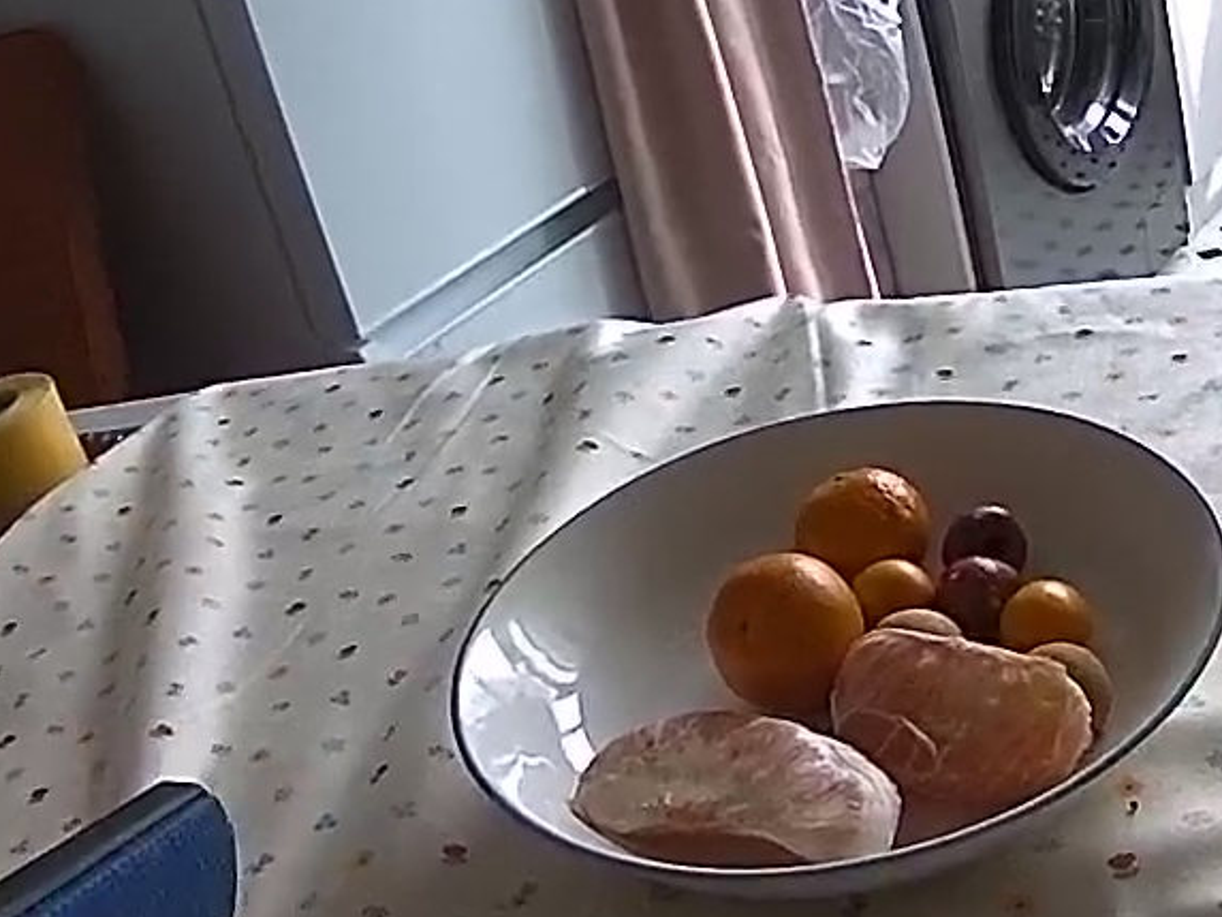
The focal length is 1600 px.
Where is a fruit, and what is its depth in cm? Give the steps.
Location: (780, 623)
Edge pixels: (713, 596), (843, 662)
Size in the image = sqrt((843 - 713)^2 + (662 - 596)^2) = 146 px
Real size: about 3.8 cm
Depth = focal length * real size / size in the image = 1600 * 3.8 / 146 = 41.6 cm
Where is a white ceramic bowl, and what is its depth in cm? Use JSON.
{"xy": [580, 650], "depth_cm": 45.5}
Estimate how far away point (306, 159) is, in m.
1.171
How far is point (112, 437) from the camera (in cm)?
75.2
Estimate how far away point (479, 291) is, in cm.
132.5
